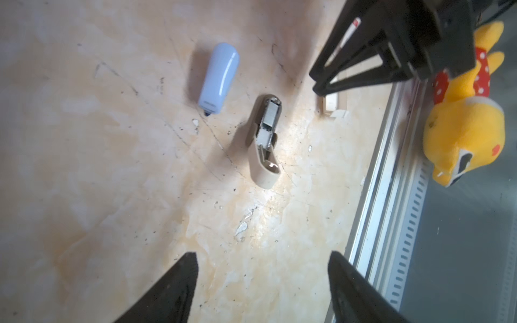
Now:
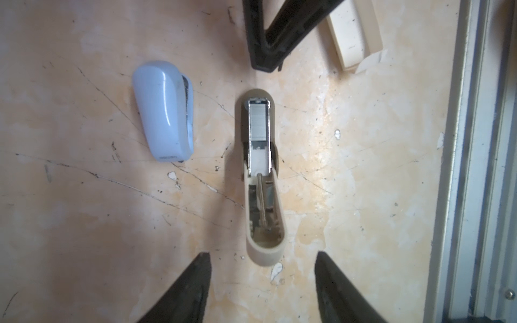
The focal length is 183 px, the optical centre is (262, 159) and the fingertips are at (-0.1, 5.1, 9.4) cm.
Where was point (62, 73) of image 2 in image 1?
[150, 15]
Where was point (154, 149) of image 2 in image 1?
[205, 93]
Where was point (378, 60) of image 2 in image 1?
[343, 116]
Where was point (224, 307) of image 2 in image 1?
[189, 245]
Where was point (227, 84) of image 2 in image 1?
[257, 84]
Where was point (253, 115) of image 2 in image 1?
[270, 109]
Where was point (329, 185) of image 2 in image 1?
[296, 179]
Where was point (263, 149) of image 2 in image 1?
[268, 132]
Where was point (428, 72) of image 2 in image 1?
[364, 137]
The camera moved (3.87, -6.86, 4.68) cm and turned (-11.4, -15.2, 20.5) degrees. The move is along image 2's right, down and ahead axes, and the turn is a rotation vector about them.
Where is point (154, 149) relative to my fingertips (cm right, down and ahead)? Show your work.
Match in image 1: (205, 93)
Lens distortion: small
Without the rotation = (205, 93) rotated by (11.4, 15.2, -20.5) degrees = (226, 72)
Disparity in y = 72 - 149 = -77 px
Pixels from centre = 72 - 159 = -87 px
Depth = (focal length * move down - pixels from centre * move ahead) / disparity = (183 * (-6.86) - (-87) * 4.68) / (-77) = (-1255.38 - (-407.16)) / (-77) = -848.22 / (-77) = 11.0 cm
Right of the camera = (x - centre x) * depth / focal length = (154 - 262) * 11.0 / 183 = -6.5 cm
Down from the camera = (y - centre y) * depth / focal length = (149 - 159) * 11.0 / 183 = -0.6 cm
Offset = (right, down, depth) - fingertips = (-6.5, -0.6, 11.0) - (-0.1, 5.1, 9.4) = (-6.4, -5.7, 1.6) cm
Between the fingers? no
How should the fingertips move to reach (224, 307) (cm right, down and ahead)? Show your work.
Match in image 1: (189, 245)
Lens distortion: small
Without the rotation = (189, 245) rotated by (11.4, 15.2, -20.5) degrees = (267, 211)
Disparity in y = 211 - 307 = -96 px
Pixels from centre = 211 - 159 = 52 px
Depth = (focal length * move down - pixels from centre * move ahead) / disparity = (183 * (-6.86) - 52 * 4.68) / (-96) = (-1255.38 - 243.36) / (-96) = -1498.74 / (-96) = 15.6 cm
Right of the camera ≈ -3.3 cm
Down from the camera ≈ 11.9 cm
Offset = (right, down, depth) - fingertips = (-3.3, 11.9, 15.6) - (-0.1, 5.1, 9.4) = (-3.2, 6.8, 6.2) cm
Between the fingers? no
